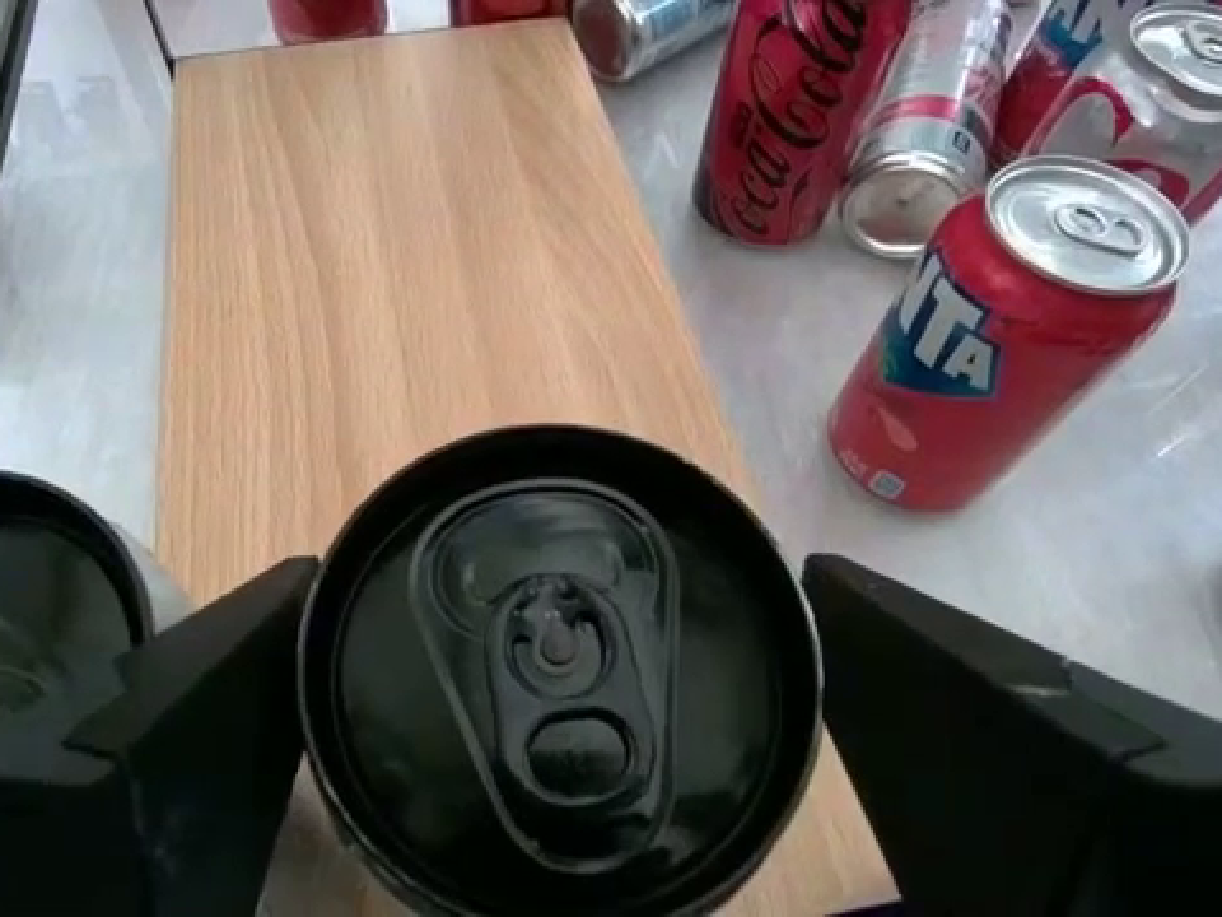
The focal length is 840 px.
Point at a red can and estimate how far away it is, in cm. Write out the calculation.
Pixel: (1037, 296)
Endpoints: (924, 253), (1072, 400)
Apparent size = sqrt((1072 - 924)^2 + (400 - 253)^2) = 209 px
Actual size: about 6.1 cm
Depth = focal length * actual size / apparent size = 840 * 6.1 / 209 = 24.5 cm
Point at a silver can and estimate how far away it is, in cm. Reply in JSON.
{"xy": [917, 166], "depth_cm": 34.7}
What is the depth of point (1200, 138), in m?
0.266
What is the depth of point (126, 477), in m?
0.327
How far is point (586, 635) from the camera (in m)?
0.092
